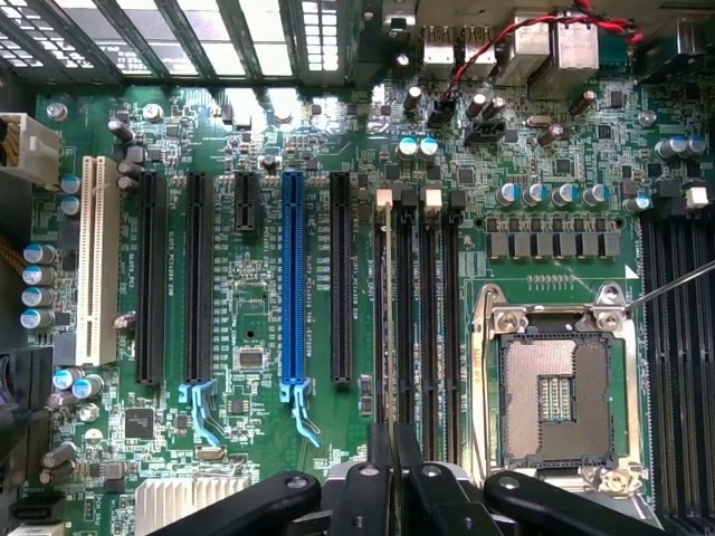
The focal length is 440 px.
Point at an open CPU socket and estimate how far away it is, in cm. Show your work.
Position in the image: (558, 385)
Edges: (472, 396), (638, 396)
Size in pixels = 638 − 472 = 166 px
True size ≈ 7.7 cm
Depth = focal length × true size / size in pixels = 440 × 7.7 / 166 = 20.4 cm
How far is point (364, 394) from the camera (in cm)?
19.4
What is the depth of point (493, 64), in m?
0.191
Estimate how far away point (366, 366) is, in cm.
19.5
